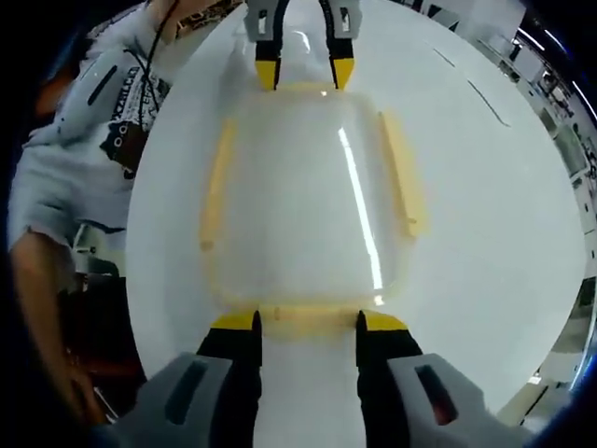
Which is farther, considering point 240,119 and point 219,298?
point 240,119

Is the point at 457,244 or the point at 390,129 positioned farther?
the point at 390,129

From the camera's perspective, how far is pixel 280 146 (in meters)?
0.154

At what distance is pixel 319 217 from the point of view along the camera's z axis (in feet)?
0.449

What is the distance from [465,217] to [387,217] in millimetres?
83

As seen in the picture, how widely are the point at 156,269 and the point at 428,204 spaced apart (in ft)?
0.764

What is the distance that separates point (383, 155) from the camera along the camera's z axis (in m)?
0.151

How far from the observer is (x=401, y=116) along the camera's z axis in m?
0.166

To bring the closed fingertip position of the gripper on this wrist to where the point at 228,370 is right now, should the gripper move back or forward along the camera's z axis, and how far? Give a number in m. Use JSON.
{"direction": "back", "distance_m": 0.076}

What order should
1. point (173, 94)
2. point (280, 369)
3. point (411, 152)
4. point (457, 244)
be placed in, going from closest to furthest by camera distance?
1. point (280, 369)
2. point (457, 244)
3. point (411, 152)
4. point (173, 94)

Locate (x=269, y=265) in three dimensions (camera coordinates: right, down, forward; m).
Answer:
(-0.027, 0.025, 0.128)

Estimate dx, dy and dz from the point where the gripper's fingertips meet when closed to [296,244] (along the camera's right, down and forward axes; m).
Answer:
(-0.020, -0.044, 0.005)

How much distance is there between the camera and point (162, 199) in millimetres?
144

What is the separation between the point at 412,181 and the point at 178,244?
19.8 cm

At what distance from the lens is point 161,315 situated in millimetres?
117

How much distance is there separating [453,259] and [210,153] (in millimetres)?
228

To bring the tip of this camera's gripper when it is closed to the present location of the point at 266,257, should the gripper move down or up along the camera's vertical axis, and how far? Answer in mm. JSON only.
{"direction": "up", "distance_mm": 35}

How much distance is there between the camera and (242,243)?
133mm

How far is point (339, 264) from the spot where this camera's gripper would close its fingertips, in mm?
32

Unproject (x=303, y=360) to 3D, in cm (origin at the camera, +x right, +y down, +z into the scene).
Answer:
(-0.4, 8.9, 11.1)

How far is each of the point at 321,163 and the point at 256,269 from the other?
0.304 feet

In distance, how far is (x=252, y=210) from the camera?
0.139m

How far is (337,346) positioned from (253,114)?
0.696 ft

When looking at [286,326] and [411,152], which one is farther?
[411,152]

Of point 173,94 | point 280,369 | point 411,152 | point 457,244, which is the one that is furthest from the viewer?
point 173,94

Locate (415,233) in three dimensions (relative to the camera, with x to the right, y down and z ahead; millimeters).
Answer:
(80, 5, 133)

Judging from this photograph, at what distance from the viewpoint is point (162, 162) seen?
15.5 cm
